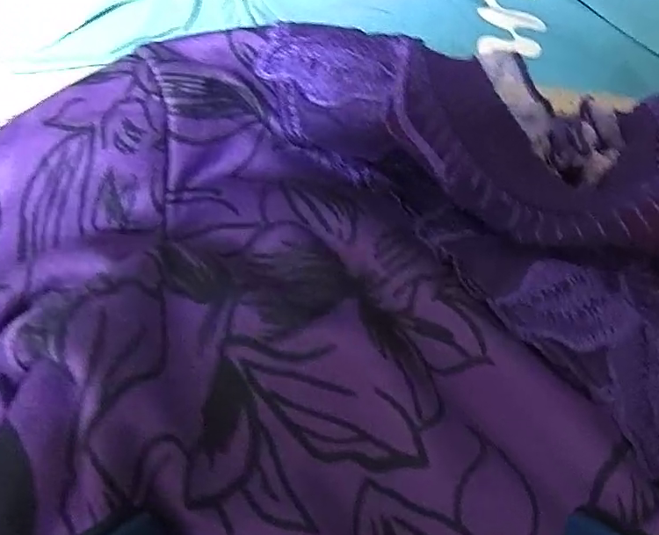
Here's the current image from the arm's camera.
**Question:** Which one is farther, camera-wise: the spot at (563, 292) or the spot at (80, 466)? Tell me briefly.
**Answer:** Probably the spot at (563, 292).

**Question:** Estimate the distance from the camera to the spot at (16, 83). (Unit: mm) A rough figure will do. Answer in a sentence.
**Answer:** It's roughly 349 mm from the lens.

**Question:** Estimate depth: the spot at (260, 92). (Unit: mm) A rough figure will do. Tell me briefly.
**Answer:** Depth: 242 mm.

